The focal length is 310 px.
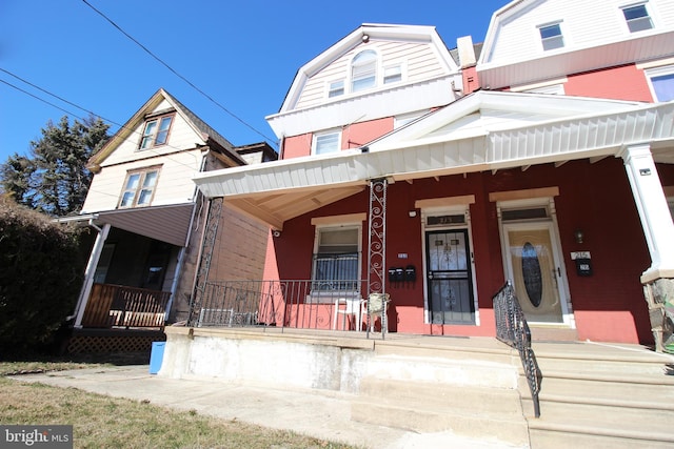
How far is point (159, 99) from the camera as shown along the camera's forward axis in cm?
1441

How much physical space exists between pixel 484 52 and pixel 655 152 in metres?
4.54

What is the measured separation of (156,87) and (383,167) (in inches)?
534

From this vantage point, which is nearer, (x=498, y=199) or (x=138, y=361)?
(x=498, y=199)

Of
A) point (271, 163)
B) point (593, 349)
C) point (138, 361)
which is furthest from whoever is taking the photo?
point (138, 361)

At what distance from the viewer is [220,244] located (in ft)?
38.2

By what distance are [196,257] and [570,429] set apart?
11.0 m

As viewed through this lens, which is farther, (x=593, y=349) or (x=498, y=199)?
(x=498, y=199)

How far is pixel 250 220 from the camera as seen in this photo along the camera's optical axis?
43.5ft

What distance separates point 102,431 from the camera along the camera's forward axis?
104 inches

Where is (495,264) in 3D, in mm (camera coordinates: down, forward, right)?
(773, 6078, 3060)

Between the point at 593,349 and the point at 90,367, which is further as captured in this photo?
the point at 90,367

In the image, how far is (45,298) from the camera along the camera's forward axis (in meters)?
6.84

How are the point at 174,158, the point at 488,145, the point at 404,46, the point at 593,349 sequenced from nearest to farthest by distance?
1. the point at 593,349
2. the point at 488,145
3. the point at 404,46
4. the point at 174,158

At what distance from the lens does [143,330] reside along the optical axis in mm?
9203

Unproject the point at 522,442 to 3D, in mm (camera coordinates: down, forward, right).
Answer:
(1836, 2650, 1565)

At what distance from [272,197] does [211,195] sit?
124cm

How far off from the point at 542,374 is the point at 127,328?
32.6 ft

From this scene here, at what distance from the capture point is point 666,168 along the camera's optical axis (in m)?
5.63

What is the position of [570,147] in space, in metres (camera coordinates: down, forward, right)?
(-1.12, 4.59, 3.40)

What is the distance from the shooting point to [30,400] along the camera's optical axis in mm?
3482

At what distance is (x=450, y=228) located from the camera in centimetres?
674

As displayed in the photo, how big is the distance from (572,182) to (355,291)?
191 inches
